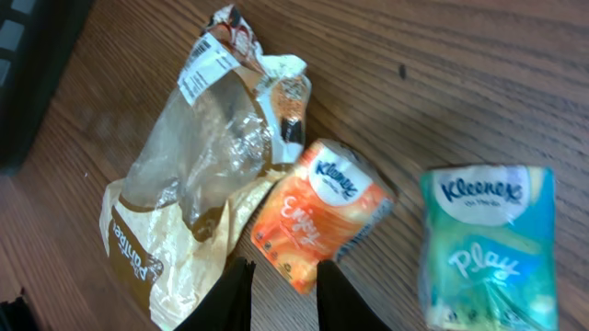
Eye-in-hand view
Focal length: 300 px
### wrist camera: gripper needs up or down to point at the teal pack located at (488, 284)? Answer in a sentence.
Camera frame says down.

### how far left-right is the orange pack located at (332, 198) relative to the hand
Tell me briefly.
Maybe 2.1cm right.

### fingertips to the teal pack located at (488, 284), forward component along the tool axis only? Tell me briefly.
Close to 2.1cm.

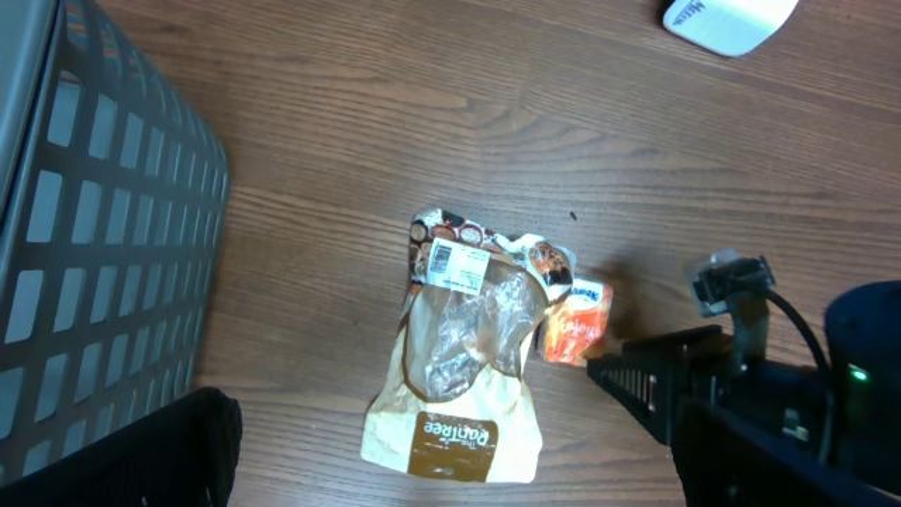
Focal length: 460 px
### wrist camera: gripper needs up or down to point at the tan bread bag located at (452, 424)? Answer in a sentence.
Camera frame says down.

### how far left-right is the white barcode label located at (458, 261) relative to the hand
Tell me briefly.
Maybe 0.4cm right.

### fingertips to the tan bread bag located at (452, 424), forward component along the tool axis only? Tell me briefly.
Close to 20.4cm.

